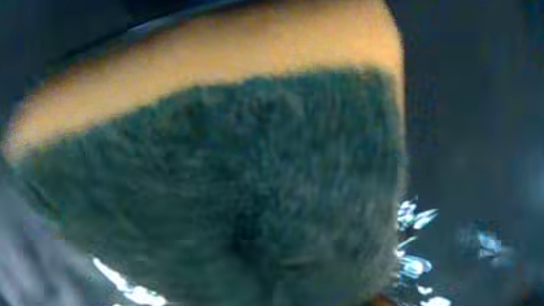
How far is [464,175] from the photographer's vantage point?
103mm

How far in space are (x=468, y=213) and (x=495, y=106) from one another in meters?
0.03

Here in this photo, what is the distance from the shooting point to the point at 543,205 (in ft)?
0.36

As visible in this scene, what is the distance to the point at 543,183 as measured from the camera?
0.11 metres

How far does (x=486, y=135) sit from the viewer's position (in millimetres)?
100

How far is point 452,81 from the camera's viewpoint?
9.2 centimetres

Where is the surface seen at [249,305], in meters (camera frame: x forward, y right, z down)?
(0.086, -0.005, 0.031)

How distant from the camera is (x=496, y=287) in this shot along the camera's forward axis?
0.393 feet

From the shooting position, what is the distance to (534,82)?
0.309ft

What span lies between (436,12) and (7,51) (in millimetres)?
85

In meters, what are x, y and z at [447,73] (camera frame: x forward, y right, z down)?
(0.091, 0.038, -0.017)

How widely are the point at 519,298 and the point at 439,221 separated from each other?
0.135 feet

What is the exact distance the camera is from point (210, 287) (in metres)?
0.09

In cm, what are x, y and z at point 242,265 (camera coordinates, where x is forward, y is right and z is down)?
(8.8, -0.6, 2.3)

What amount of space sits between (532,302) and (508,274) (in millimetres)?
15

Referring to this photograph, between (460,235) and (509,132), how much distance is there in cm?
2.9

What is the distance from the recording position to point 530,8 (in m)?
0.09

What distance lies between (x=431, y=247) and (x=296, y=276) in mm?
45
